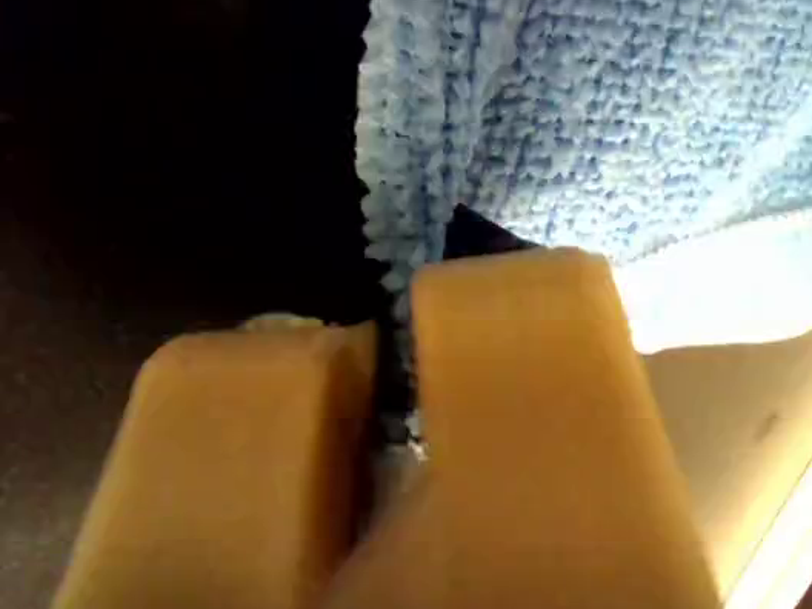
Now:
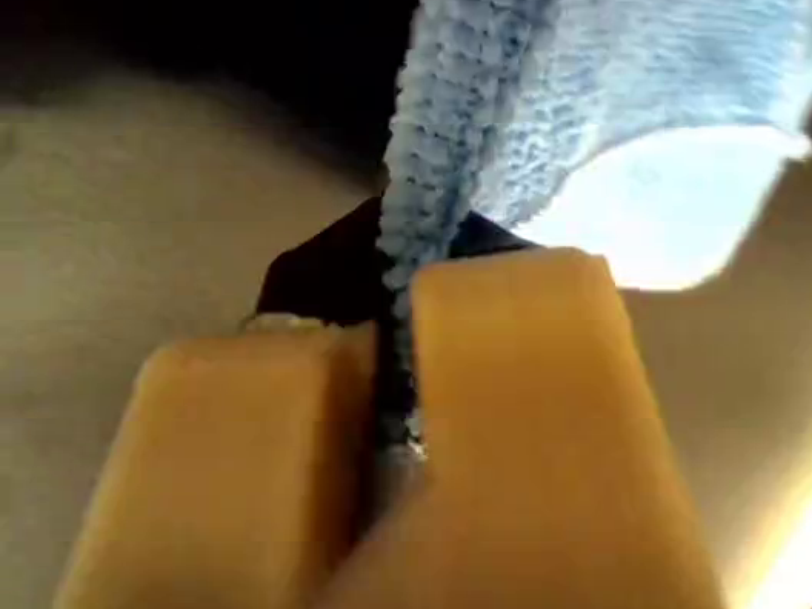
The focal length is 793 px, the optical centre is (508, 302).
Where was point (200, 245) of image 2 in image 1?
out of view
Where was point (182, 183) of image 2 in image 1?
out of view
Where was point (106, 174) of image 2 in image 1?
out of view
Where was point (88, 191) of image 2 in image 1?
out of view
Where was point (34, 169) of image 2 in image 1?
out of view
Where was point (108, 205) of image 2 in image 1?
out of view
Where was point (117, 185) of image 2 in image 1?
out of view
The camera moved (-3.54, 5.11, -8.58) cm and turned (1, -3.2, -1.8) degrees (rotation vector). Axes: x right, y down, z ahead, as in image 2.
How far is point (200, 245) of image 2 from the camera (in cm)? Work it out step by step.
In image 1: out of view, so can't triangulate
Depth ~ 18.9 cm
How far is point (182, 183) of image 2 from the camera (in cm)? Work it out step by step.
In image 1: out of view, so can't triangulate
Depth ~ 17.9 cm
